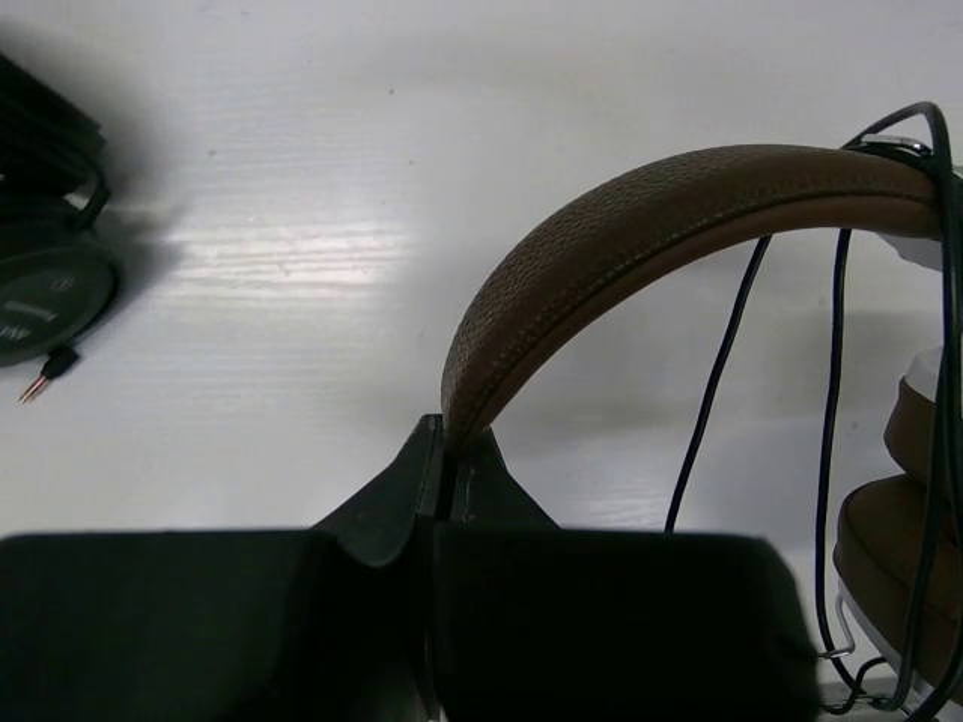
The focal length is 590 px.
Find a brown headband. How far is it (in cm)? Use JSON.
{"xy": [686, 206], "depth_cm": 10.5}
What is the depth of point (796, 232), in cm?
26.4
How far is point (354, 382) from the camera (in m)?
0.251
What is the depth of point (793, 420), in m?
0.276
